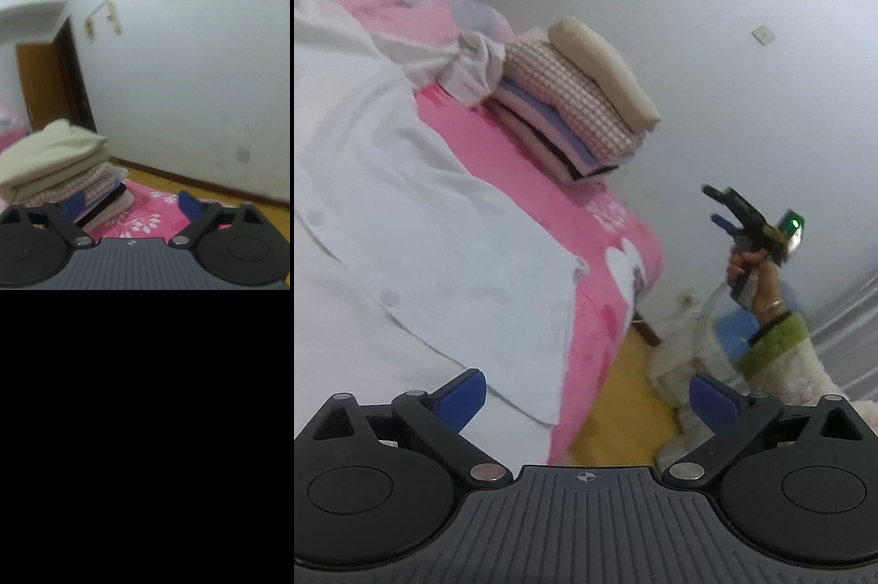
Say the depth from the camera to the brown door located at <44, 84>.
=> 79.9 in
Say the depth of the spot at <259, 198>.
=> 35.1 in
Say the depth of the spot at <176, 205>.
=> 14.5 in
